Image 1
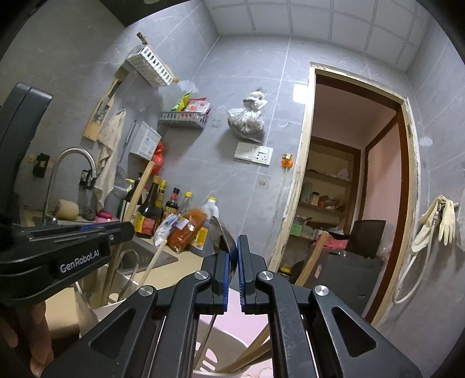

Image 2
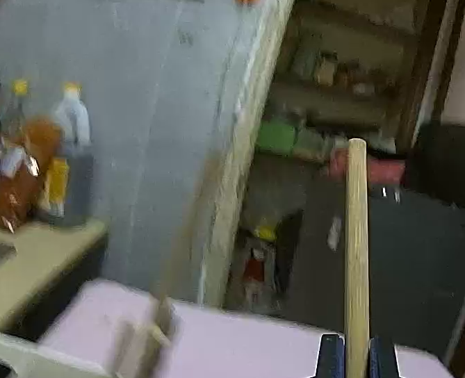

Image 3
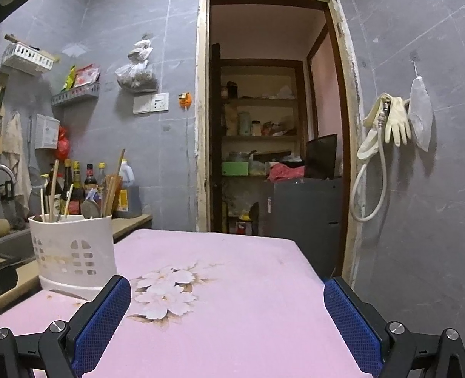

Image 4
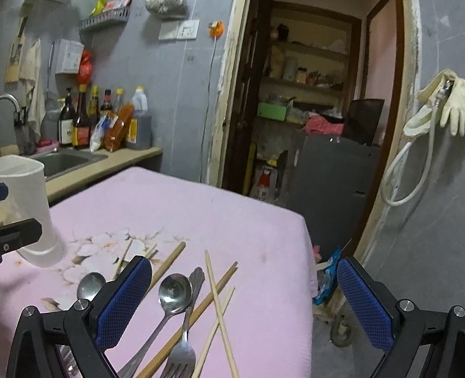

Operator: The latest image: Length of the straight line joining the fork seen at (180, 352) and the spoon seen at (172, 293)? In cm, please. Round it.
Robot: Approximately 7 centimetres.
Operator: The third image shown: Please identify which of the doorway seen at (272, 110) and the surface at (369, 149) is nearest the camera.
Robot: I'd say the surface at (369, 149).
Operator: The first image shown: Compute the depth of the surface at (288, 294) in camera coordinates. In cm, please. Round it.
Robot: Estimated at 6 centimetres.
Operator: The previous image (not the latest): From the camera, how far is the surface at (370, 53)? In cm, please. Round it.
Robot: It's 88 centimetres away.
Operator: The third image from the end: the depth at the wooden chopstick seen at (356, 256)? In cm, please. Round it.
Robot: 13 centimetres from the camera.
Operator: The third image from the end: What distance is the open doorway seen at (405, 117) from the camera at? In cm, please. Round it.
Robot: The open doorway seen at (405, 117) sits about 201 centimetres away.
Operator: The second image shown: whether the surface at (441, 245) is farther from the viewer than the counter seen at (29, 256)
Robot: Yes
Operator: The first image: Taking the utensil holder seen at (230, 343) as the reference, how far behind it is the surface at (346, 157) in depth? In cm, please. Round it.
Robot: Estimated 180 centimetres.
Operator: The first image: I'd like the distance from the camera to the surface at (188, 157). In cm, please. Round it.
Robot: 91 centimetres from the camera.
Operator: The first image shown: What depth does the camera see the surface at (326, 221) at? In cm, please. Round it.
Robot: About 186 centimetres.
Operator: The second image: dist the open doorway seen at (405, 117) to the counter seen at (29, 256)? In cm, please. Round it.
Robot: My estimate is 189 centimetres.
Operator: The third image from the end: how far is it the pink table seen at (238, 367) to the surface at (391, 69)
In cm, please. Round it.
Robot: My estimate is 204 centimetres.
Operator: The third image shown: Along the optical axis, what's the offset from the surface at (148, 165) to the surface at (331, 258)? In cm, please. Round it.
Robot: The surface at (331, 258) is 38 centimetres farther back.
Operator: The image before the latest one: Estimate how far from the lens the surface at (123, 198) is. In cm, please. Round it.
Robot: It's about 89 centimetres away.
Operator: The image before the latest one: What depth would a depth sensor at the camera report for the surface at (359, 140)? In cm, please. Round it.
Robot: 95 centimetres, roughly.
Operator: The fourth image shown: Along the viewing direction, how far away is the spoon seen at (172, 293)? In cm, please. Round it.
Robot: Depth: 21 centimetres.
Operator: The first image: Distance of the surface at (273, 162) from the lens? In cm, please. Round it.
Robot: Roughly 80 centimetres.
